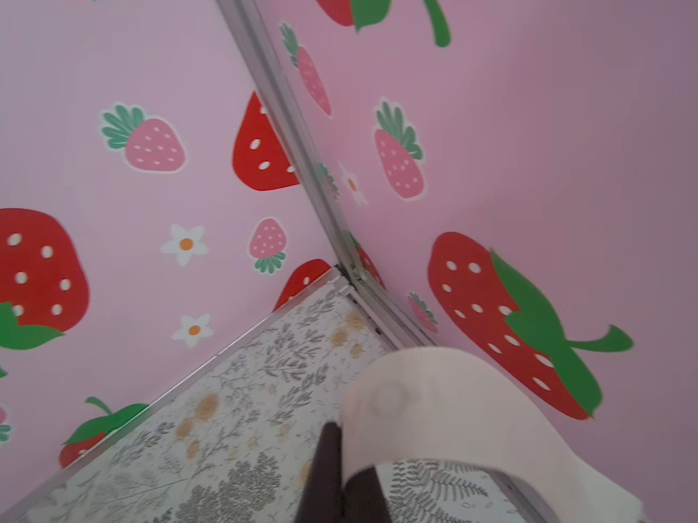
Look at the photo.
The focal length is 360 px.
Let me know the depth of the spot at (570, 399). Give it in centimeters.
28.2 centimeters
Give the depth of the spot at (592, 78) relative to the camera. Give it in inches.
5.0 inches
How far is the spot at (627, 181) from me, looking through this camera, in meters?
0.139 meters
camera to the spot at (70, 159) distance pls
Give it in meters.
0.399 meters
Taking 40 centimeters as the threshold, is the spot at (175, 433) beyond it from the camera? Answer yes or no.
yes
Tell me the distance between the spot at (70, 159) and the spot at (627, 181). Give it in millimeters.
508 millimeters
